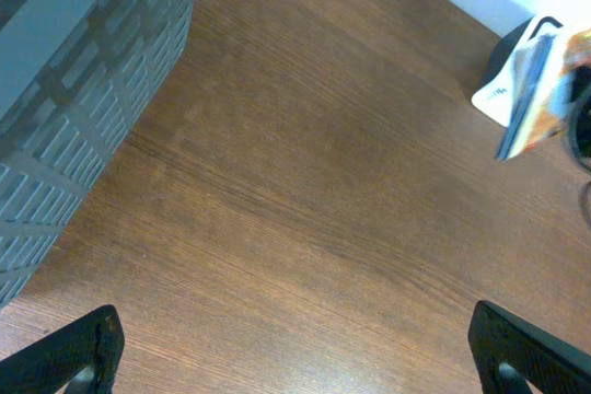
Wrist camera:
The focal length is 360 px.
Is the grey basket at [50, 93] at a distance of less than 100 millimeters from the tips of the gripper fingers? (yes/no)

No

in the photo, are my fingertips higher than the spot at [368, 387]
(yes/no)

Yes

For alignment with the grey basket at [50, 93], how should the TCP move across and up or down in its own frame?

Left: 113 millimeters, then up: 44 millimeters

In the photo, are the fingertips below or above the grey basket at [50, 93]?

Below

